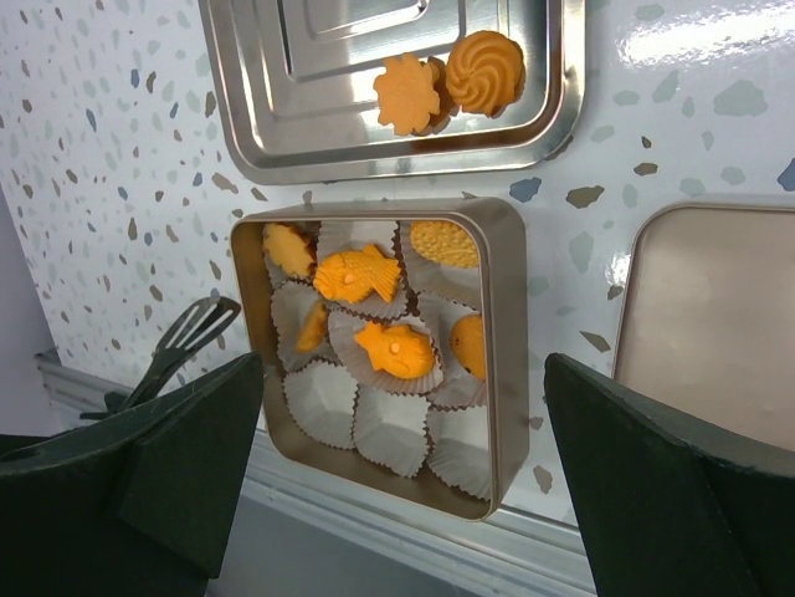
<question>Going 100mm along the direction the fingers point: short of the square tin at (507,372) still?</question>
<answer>No</answer>
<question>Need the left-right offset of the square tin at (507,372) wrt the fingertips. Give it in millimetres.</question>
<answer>Should be 57mm right.</answer>
